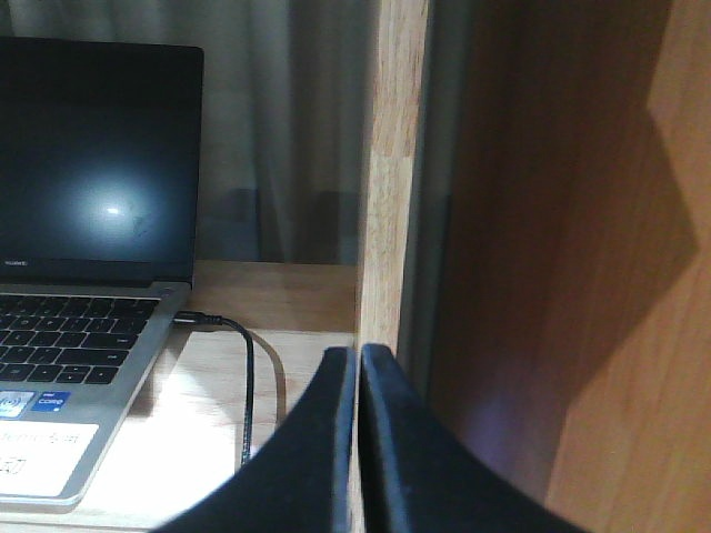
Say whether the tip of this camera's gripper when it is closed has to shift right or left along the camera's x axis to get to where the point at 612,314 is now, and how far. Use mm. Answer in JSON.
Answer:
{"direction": "right", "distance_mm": 173}

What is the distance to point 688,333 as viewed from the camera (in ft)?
1.021

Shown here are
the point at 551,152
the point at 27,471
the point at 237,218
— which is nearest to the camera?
the point at 27,471

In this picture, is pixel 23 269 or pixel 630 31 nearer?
pixel 630 31

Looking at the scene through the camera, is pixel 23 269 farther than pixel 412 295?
No

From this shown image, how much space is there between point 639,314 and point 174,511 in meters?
0.308

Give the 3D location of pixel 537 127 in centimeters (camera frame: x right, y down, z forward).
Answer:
(16.3, -11.0, 49.0)

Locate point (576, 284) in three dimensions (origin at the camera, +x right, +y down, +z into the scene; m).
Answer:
(0.166, 0.026, 0.413)

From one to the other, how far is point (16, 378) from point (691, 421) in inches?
17.37

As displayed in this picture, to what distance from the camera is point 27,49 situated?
0.484m

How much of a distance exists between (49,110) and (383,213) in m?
0.406

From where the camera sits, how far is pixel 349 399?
95mm

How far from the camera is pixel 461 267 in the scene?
711 mm

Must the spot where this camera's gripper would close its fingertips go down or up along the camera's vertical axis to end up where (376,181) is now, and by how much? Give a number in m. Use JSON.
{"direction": "up", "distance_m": 0.058}

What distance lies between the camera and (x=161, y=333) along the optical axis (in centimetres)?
45.8

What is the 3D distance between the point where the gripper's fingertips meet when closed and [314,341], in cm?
37.2

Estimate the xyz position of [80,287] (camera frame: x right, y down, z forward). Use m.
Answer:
(-0.256, 0.034, 0.521)

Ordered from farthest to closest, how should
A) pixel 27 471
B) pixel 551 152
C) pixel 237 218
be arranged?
pixel 237 218 > pixel 551 152 > pixel 27 471

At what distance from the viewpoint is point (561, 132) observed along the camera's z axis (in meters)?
0.445

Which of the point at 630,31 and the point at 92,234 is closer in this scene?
the point at 630,31

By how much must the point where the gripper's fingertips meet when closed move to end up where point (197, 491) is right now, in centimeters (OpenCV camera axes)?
(-9.5, 11.7, 21.9)

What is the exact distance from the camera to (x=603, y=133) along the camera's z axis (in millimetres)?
386

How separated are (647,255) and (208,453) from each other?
0.304 metres

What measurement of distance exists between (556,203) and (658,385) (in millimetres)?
168

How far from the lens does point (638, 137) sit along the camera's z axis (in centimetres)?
35.0

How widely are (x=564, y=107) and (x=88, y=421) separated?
0.419m

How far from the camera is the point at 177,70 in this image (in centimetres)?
50.5
